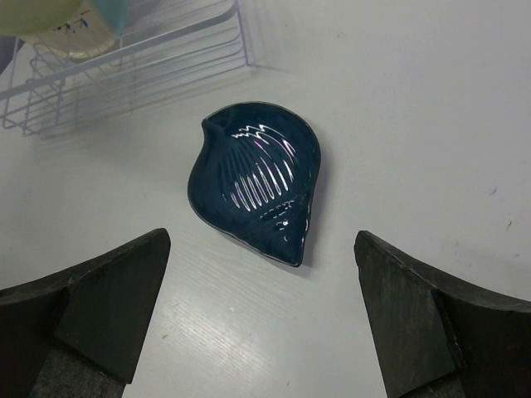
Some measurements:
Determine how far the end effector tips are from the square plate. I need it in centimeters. no square plate visible
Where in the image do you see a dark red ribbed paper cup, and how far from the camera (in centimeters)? not in frame
To get my fingers lined up with the dark-teal leaf-shaped plate located at x=253, y=191, which way and how far do I move sideways, in centimeters? Positive means right. -1.7
